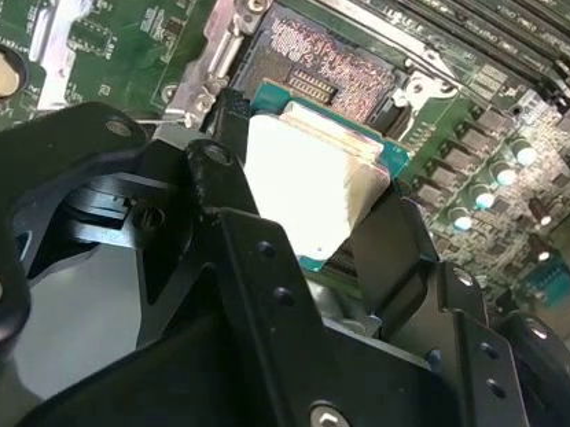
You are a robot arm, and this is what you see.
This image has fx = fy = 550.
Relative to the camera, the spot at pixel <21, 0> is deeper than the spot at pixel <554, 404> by 3.7 inches.
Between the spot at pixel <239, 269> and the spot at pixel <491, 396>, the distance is 1.7 inches.
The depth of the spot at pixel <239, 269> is 3.1 inches.
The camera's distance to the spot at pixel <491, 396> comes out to 3.3 inches.
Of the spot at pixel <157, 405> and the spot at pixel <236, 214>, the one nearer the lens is the spot at pixel <157, 405>.
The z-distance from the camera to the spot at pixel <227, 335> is 3.0 inches.
